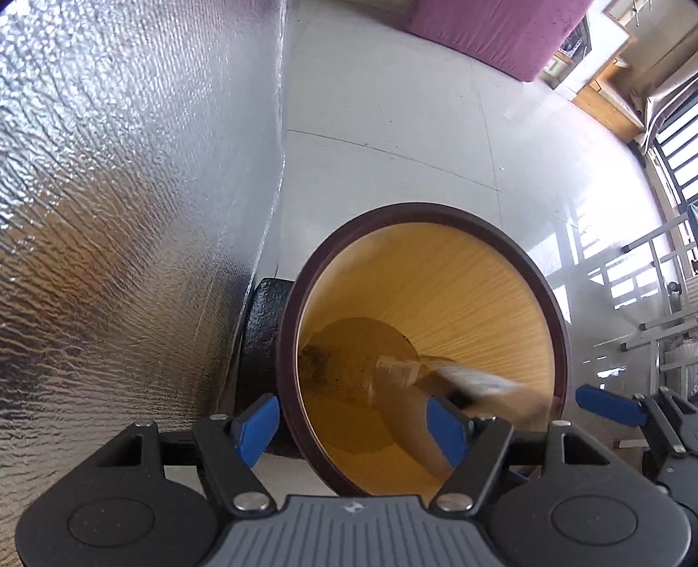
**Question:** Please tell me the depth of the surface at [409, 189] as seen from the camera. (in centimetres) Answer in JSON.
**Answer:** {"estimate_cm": 93}

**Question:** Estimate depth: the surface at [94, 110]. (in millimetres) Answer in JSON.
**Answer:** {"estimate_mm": 74}

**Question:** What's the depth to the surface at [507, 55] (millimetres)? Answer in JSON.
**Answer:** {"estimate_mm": 1283}

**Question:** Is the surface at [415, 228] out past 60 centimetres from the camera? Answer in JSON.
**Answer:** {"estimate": false}

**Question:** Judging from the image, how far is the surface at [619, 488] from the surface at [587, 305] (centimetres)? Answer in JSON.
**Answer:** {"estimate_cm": 120}

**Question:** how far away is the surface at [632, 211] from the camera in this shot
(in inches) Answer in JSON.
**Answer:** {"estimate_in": 52}

